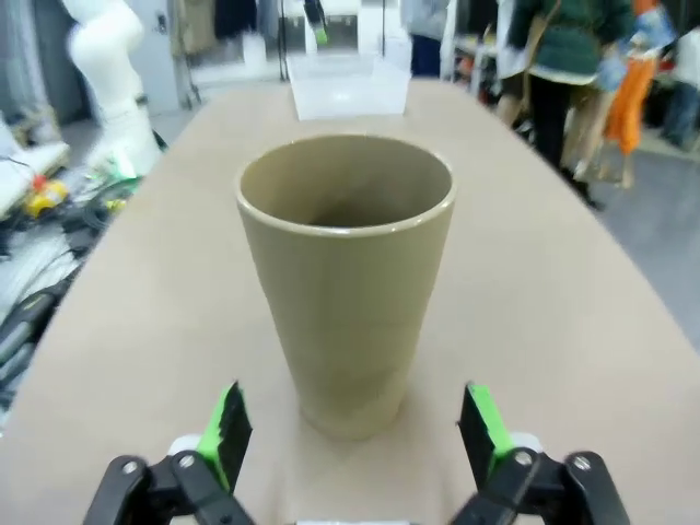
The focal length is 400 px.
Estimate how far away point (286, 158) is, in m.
0.171
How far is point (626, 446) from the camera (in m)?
0.206
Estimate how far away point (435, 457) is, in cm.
21.7
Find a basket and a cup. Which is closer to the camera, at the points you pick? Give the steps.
Basket: at (347, 89), depth: about 62.5 cm
Cup: at (345, 273), depth: about 13.0 cm
Comparison: 13.0 < 62.5
Closer: cup
